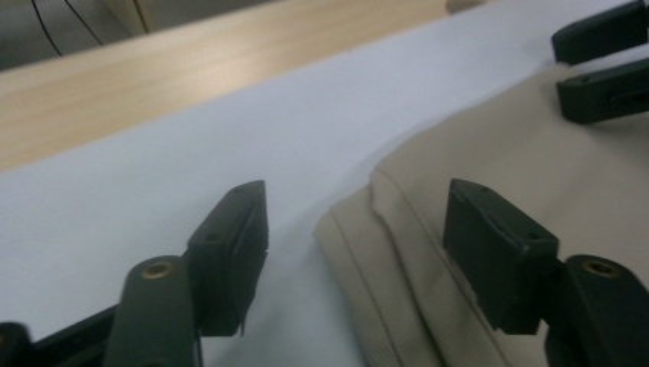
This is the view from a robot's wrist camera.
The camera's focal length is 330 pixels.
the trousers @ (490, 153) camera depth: 137 millimeters
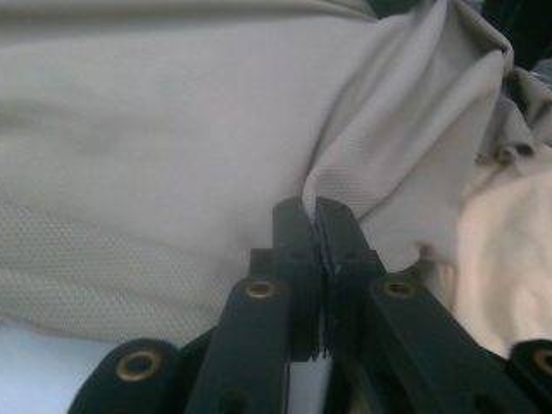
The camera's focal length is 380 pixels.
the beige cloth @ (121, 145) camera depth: 111 millimeters
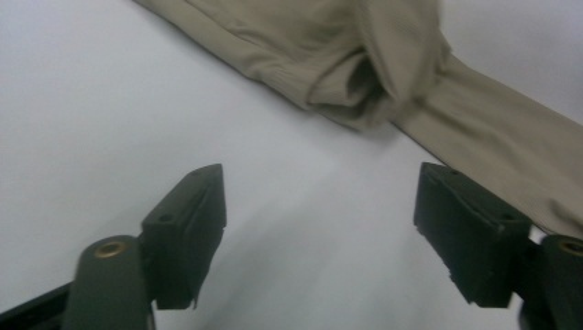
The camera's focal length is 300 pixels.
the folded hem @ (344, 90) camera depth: 155 millimeters
